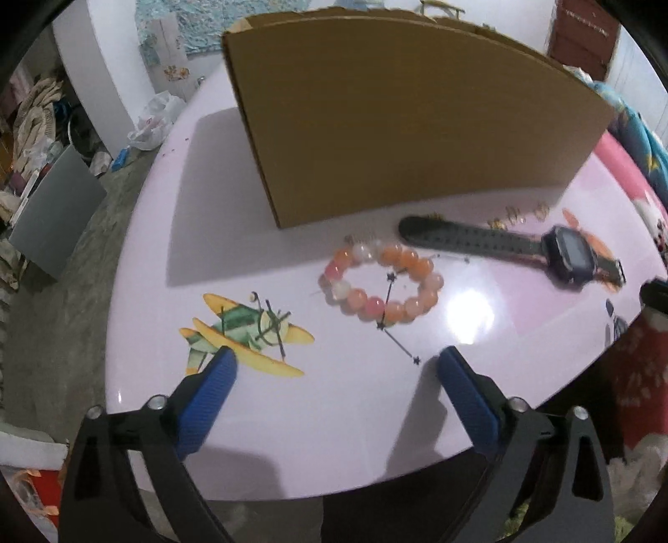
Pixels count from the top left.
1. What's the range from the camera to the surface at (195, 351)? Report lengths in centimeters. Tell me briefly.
12.0 cm from the camera.
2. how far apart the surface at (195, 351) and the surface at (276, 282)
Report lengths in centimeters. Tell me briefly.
~6.0 cm
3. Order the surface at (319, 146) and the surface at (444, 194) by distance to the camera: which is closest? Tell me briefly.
It looks like the surface at (319, 146) is nearer.
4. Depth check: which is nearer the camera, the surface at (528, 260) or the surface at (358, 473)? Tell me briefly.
The surface at (358, 473).
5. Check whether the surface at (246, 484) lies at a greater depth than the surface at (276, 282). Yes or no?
no
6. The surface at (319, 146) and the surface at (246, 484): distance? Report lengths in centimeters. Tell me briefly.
Estimated: 16.4 cm.
